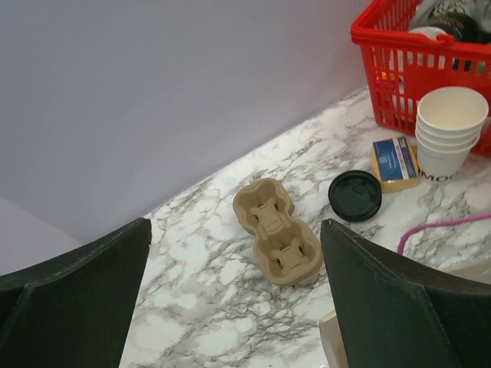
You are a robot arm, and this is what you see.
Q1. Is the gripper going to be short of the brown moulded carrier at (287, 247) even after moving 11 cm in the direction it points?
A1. Yes

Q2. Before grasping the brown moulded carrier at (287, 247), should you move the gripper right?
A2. Yes

